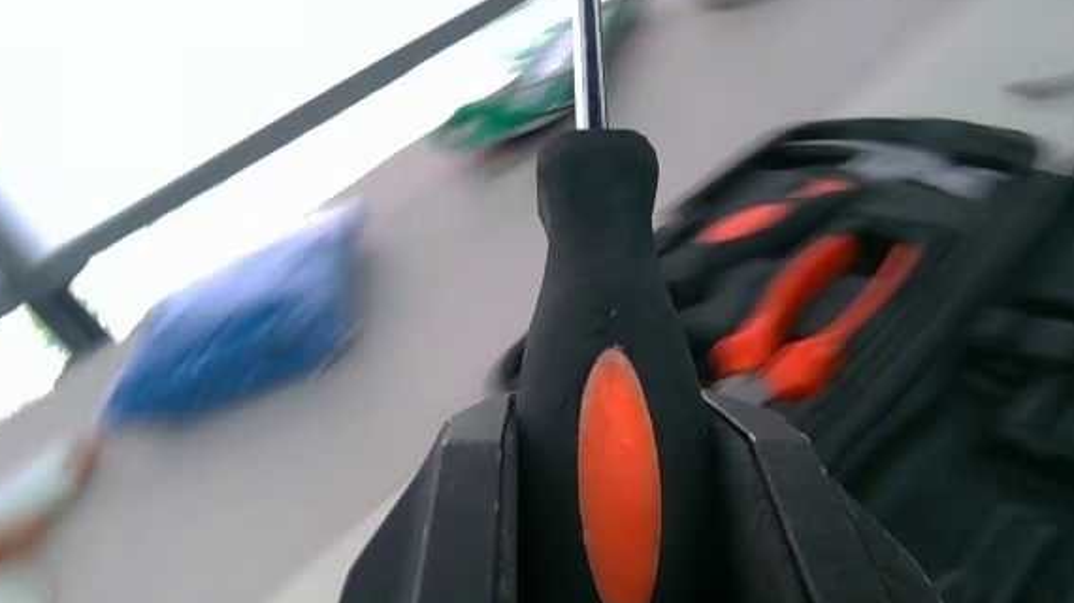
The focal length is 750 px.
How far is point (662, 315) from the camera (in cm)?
9.0
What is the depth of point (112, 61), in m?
0.694
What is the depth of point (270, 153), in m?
0.788
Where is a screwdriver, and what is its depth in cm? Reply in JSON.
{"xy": [603, 492], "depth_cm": 7.5}
